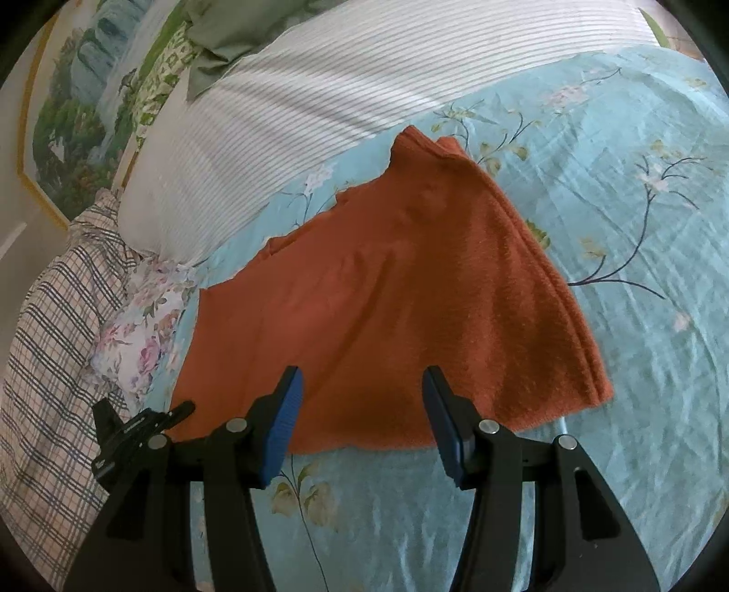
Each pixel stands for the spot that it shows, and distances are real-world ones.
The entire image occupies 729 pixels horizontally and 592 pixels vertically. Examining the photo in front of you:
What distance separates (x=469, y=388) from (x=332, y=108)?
0.45 metres

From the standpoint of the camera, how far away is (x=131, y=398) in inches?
19.74

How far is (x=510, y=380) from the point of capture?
109 millimetres

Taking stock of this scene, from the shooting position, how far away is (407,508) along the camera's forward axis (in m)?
0.11

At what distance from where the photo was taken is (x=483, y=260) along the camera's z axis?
0.15 m

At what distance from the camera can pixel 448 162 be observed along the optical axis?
0.21 m

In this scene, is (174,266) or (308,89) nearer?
(308,89)

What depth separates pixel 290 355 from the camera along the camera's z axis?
0.740 ft

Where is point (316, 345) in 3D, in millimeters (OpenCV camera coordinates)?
(-34, 38, 215)

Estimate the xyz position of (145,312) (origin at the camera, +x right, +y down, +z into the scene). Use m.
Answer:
(-0.568, 0.039, 0.577)

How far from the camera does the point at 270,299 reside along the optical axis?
29.9cm

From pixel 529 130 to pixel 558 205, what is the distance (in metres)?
0.12

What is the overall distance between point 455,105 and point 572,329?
0.37 metres

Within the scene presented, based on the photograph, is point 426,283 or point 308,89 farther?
point 308,89

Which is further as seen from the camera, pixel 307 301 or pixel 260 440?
pixel 307 301

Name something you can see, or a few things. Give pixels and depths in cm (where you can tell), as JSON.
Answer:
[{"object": "plaid cloth", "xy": [49, 345]}, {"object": "flowered fabric", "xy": [146, 328], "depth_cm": 56.1}, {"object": "white striped pillow", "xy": [283, 114], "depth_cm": 38.8}]

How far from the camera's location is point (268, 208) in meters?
0.51

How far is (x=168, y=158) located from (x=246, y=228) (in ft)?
0.83
